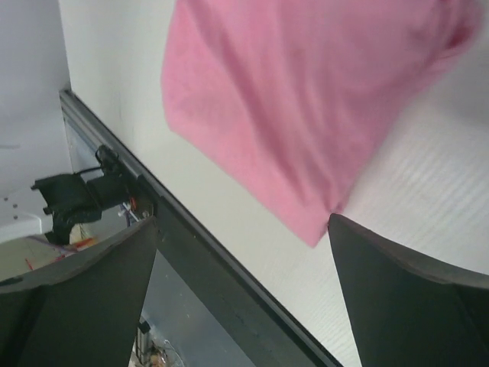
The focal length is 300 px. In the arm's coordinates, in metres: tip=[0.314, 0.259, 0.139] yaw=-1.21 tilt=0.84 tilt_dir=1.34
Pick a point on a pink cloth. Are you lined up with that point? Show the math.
Pink cloth: pixel (287, 89)
Where the gripper would land, going straight down: (362, 148)
Error right in the picture ~ -0.076 m
Error up in the picture ~ 0.039 m
Picture right, in the arm's axes = (cos(yaw), sin(yaw)) = (cos(-1.21), sin(-1.21)) = (0.353, -0.936)
Picture up, in the arm's axes = (-sin(yaw), cos(yaw)) = (0.936, 0.353)
Move = error right * picture right + error up * picture up = -0.076 * (0.353, -0.936) + 0.039 * (0.936, 0.353) = (0.010, 0.085) m
New position = tip + move = (0.314, 0.259) + (0.010, 0.085) = (0.324, 0.344) m
Distance to move = sqrt(0.010**2 + 0.085**2) = 0.086 m
Lined up (within 0.02 m)? 0.086 >= 0.02, so no
